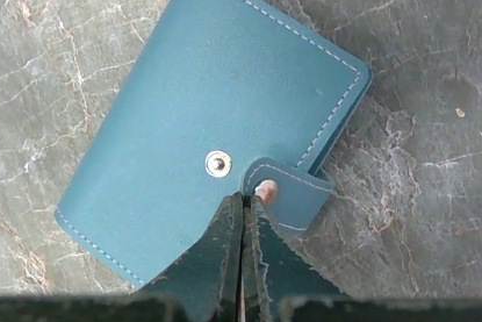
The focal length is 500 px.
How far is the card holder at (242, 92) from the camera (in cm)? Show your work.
Real span: about 8.0 cm
Edges: (117, 96), (320, 209)
Span in the image = sqrt((320 - 117)^2 + (209 - 96)^2) = 232 px
Distance = focal length * real span / span in the image = 500 * 8.0 / 232 = 17.2 cm
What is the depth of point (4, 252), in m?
0.21
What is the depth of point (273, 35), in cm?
16.1
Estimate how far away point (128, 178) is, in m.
0.17
